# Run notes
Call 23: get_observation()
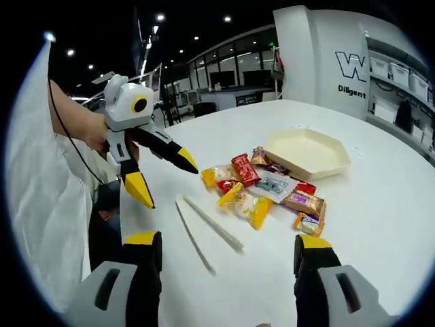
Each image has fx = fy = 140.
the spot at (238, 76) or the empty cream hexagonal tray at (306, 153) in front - the empty cream hexagonal tray at (306, 153)
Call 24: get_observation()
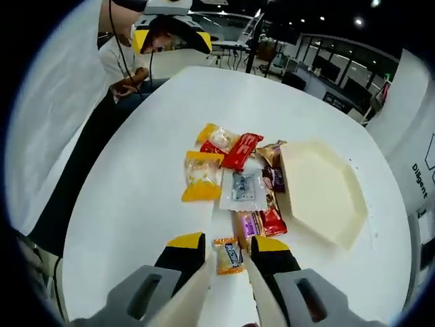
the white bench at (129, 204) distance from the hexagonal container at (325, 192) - 1 foot
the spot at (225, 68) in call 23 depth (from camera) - 13 feet
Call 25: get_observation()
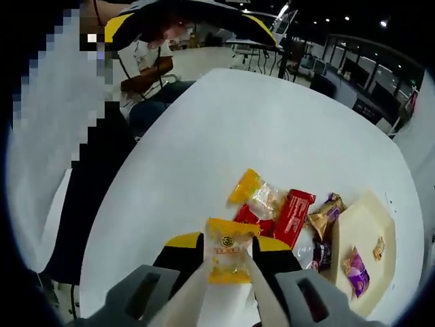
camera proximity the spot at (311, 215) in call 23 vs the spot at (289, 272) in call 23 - the spot at (289, 272) in call 23
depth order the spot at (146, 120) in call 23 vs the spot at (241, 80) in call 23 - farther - the spot at (241, 80) in call 23
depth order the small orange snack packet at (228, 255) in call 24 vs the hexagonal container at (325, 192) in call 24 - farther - the hexagonal container
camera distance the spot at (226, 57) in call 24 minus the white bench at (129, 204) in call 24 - 9 feet
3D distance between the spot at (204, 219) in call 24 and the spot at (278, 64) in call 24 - 17 feet
